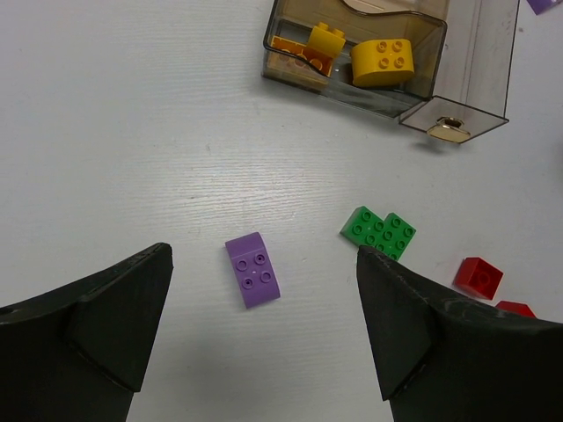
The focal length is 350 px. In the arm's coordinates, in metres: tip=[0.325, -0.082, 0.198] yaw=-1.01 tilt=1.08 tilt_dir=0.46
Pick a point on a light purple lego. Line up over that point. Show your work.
Light purple lego: at (247, 251)
Where the gripper would land: (238, 265)
Gap right in the image: about 0.007 m
Gap up in the image: about 0.013 m
Image right, in the arm's axes = (cos(yaw), sin(yaw)) = (cos(-1.01), sin(-1.01)) = (0.532, -0.847)
Image up, in the arm's axes = (-sin(yaw), cos(yaw)) = (0.847, 0.532)
Move = gap right * image right + gap up * image up = 0.007 * (0.532, -0.847) + 0.013 * (0.847, 0.532) = (0.015, 0.001) m
Target = tip + move = (0.325, -0.082) + (0.015, 0.001) = (0.340, -0.081) m
Length of the move = sqrt(0.015^2 + 0.001^2) = 0.015 m
Already lined up (within 0.02 m)? 0.015 < 0.02, so yes
